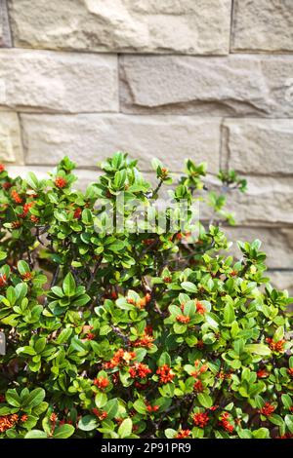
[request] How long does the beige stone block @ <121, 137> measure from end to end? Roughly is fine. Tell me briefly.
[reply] About 0.4 m, I think.
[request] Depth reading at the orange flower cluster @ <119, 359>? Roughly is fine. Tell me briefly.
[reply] The orange flower cluster @ <119, 359> sits about 1.0 m away.
